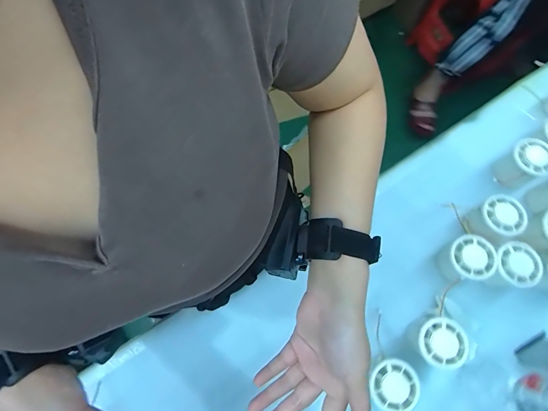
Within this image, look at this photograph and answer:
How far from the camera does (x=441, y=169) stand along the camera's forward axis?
497 mm

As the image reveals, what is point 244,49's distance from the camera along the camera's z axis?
0.446 feet

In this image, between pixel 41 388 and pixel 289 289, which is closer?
pixel 41 388

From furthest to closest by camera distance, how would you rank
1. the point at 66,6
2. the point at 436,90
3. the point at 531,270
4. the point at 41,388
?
the point at 436,90, the point at 531,270, the point at 41,388, the point at 66,6

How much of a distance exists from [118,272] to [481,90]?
4.854 ft

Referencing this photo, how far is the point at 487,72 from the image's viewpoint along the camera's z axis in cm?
127.0

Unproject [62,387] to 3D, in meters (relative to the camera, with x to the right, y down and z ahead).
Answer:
(-0.172, 0.148, 0.260)

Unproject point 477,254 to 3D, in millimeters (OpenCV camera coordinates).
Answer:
(259, 62, 406)

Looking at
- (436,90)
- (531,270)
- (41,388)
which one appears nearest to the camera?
(41,388)

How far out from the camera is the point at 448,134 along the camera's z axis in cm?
52.6

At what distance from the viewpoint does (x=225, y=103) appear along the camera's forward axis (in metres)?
0.145

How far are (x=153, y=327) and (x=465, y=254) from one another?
42.9 centimetres

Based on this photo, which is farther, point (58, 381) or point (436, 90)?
point (436, 90)

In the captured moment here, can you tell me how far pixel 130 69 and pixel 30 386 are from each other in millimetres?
267

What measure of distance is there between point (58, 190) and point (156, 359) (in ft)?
1.158

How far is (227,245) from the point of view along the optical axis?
197mm

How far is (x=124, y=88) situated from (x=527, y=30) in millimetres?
1559

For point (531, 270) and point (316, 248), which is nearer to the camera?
point (316, 248)

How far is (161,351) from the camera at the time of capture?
1.419 feet

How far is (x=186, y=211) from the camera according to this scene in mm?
165

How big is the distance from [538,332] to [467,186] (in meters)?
0.212

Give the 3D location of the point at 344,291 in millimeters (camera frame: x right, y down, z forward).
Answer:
(54, 66, 246)

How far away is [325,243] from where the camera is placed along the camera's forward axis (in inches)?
10.25
